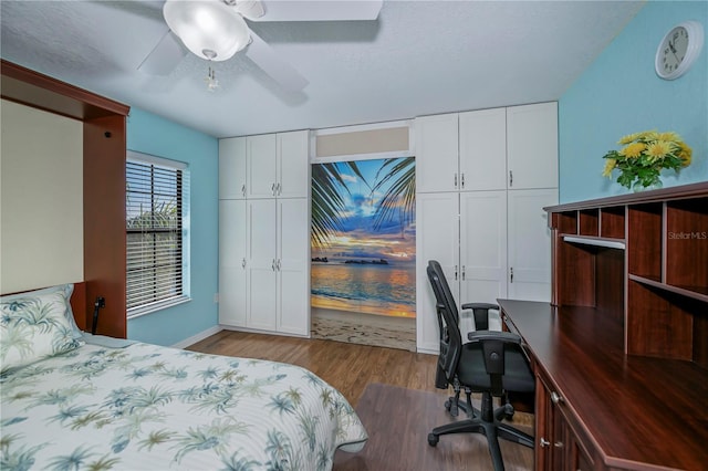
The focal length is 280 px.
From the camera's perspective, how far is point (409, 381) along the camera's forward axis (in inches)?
102

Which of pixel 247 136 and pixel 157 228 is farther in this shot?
pixel 247 136

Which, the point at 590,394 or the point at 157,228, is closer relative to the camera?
the point at 590,394

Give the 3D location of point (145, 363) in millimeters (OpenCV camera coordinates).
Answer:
(-1175, 720, 1600)

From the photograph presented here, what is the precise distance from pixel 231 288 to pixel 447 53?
11.7 feet

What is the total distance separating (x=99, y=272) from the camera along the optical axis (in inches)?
89.9

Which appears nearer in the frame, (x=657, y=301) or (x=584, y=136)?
(x=657, y=301)

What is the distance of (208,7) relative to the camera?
105 centimetres

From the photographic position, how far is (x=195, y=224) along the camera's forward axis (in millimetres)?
3486

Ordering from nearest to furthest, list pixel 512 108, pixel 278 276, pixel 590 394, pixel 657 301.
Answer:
1. pixel 590 394
2. pixel 657 301
3. pixel 512 108
4. pixel 278 276

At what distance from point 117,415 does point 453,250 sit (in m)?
2.81

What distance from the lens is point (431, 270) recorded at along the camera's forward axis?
1.80m

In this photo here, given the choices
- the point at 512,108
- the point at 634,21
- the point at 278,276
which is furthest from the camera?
the point at 278,276

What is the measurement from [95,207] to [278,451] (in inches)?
94.7

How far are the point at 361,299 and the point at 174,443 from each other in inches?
99.3

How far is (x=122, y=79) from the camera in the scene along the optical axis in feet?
7.35

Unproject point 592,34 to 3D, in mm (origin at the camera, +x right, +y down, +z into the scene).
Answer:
(1469, -1237, 1749)

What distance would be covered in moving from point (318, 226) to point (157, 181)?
180 centimetres

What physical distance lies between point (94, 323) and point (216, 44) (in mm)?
2327

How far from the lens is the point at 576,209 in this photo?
174cm

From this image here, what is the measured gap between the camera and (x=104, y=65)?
80.9 inches

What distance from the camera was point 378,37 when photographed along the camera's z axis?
5.77 ft

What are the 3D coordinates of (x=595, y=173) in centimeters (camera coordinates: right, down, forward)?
(175, -45, 205)
